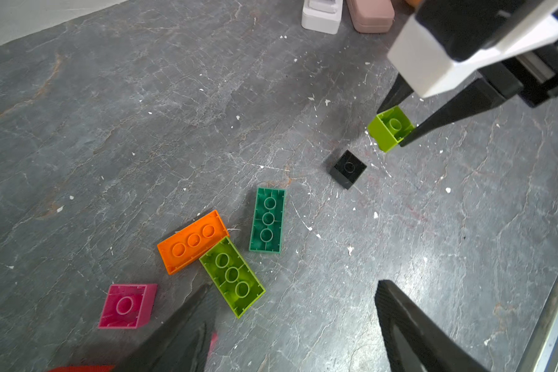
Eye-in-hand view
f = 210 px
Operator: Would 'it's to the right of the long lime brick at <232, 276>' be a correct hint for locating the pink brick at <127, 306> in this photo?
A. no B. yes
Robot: A.
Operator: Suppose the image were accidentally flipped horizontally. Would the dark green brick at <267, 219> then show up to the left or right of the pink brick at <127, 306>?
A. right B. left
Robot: B.
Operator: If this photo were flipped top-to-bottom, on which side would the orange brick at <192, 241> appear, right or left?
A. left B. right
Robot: A.
